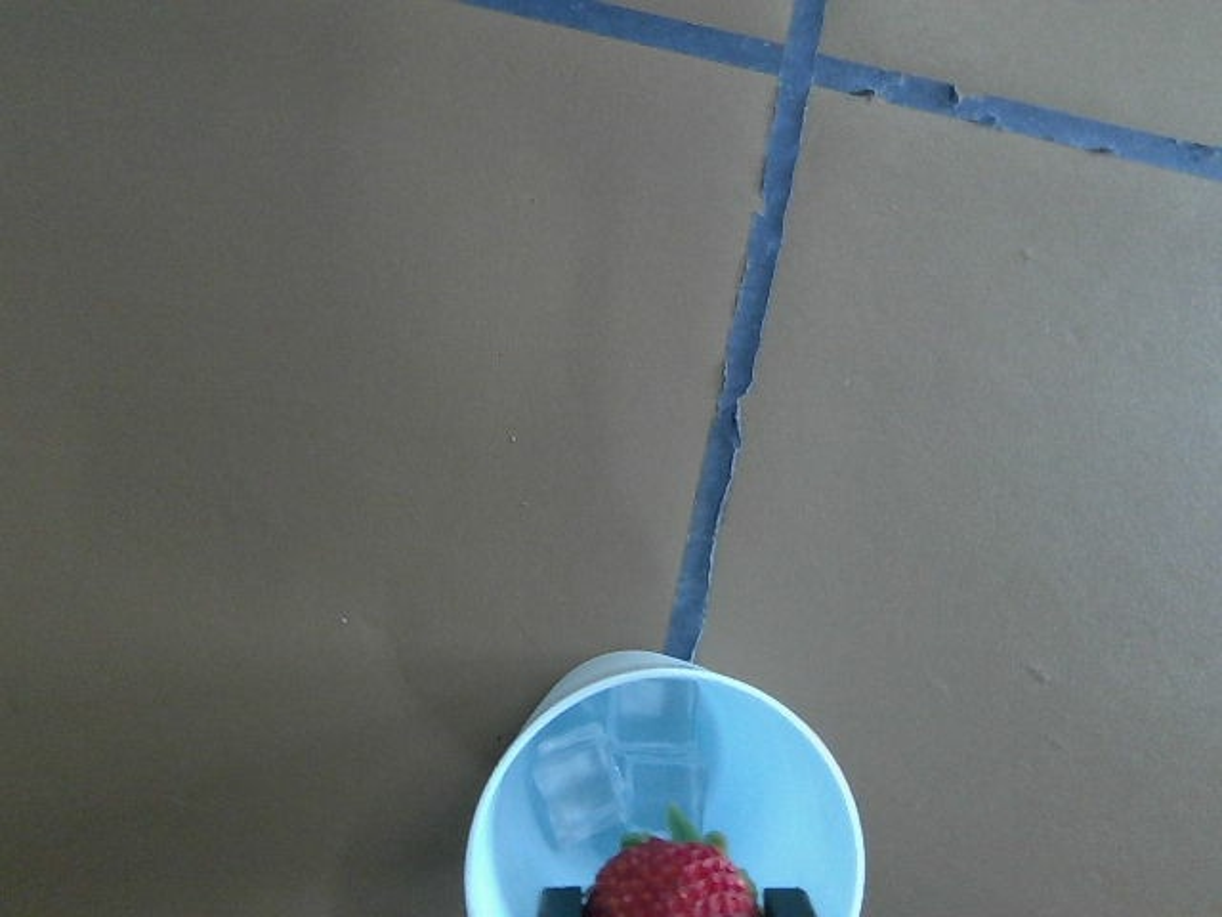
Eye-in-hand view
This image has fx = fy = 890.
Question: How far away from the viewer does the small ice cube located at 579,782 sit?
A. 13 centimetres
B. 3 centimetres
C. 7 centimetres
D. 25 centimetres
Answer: D

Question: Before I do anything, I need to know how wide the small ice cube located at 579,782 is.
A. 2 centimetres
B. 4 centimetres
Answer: A

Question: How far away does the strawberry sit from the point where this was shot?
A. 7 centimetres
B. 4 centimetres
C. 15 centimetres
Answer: C

